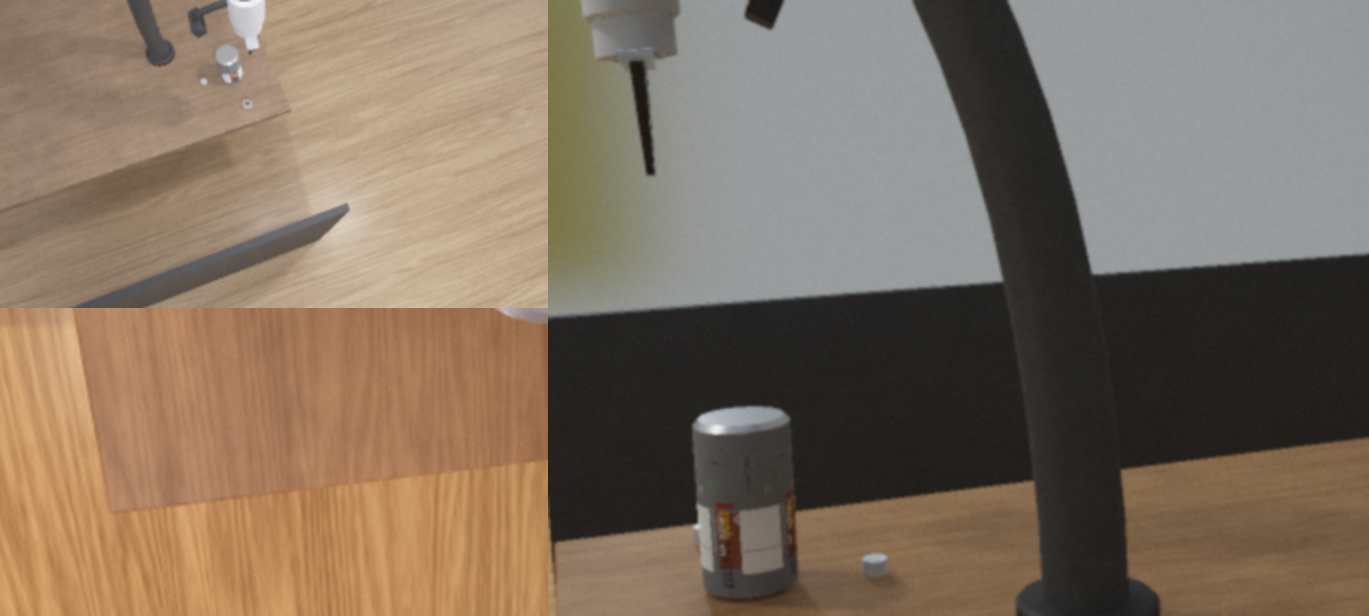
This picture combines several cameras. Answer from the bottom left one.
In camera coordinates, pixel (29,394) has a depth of one hundred three centimetres.
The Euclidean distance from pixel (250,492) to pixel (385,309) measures ten centimetres.
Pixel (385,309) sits forty-one centimetres from the camera.
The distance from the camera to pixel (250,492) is forty-three centimetres.
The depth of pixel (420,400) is forty-two centimetres.
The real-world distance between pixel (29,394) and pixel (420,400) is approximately seventy centimetres.
